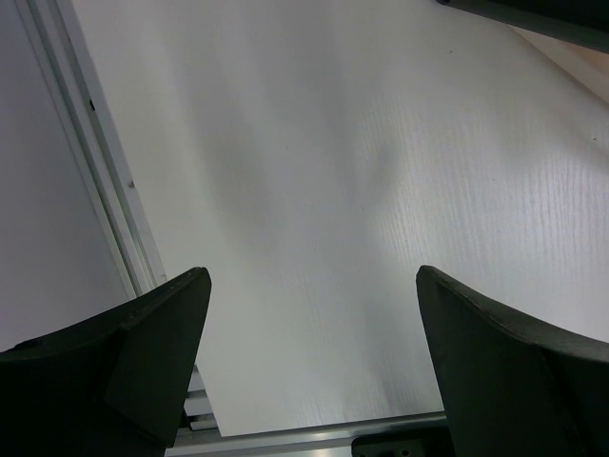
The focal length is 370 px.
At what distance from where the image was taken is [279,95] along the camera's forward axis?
28.7 centimetres

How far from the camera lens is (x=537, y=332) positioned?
8.0 centimetres

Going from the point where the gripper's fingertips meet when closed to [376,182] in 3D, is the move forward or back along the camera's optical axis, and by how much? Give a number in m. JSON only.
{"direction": "forward", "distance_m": 0.145}

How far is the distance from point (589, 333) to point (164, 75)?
40.5cm

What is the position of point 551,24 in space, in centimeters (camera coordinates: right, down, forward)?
(12.2, -10.3, 18.5)

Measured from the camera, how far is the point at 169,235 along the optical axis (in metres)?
0.327

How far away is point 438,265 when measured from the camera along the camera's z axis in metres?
0.305

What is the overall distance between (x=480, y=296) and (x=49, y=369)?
0.104 m

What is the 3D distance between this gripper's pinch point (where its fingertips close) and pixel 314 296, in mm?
180

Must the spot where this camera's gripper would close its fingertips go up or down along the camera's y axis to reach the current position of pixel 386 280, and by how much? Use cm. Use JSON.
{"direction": "down", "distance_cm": 2.4}

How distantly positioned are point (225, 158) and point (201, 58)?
0.256ft

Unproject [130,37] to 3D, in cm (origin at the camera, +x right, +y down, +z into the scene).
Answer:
(-14.0, -15.0, 28.9)

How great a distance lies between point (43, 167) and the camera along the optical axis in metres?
0.323

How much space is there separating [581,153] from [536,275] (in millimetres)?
98

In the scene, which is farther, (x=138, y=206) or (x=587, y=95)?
(x=138, y=206)

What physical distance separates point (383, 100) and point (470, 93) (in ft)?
0.208

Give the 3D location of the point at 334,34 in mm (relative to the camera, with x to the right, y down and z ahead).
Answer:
(18, -142, 271)

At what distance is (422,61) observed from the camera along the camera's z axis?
10.57 inches

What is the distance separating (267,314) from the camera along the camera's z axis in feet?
1.097

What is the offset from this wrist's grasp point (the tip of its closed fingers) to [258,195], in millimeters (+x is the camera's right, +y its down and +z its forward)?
(-43, -47, 159)

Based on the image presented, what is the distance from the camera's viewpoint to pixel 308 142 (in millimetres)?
293

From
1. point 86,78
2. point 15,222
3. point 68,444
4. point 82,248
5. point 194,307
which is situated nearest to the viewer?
point 68,444

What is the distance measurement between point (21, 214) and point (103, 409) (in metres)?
0.298

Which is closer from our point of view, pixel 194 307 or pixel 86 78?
pixel 194 307

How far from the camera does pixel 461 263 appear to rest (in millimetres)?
302

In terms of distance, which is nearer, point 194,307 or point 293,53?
point 194,307

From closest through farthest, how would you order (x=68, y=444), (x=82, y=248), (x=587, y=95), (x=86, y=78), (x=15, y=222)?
(x=68, y=444) → (x=587, y=95) → (x=15, y=222) → (x=86, y=78) → (x=82, y=248)
